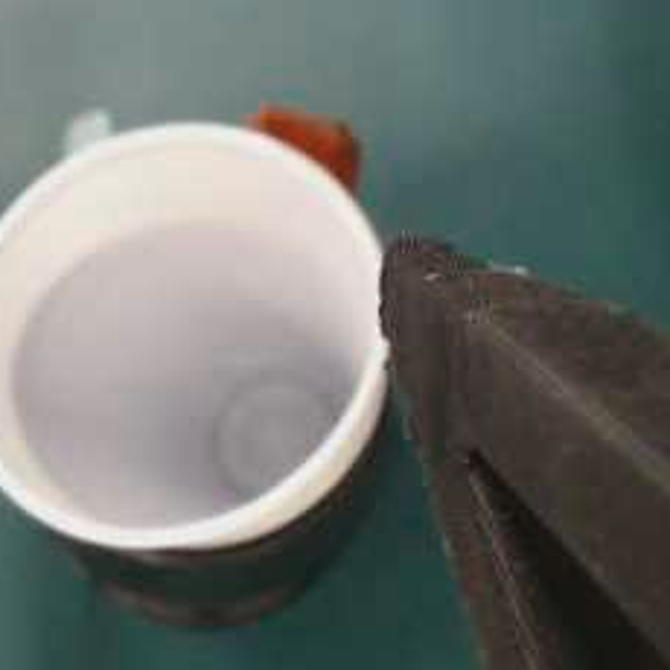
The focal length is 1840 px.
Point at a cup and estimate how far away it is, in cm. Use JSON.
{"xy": [167, 339], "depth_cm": 38.0}
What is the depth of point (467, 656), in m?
0.383
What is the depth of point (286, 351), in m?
0.386
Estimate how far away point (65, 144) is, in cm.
43.8
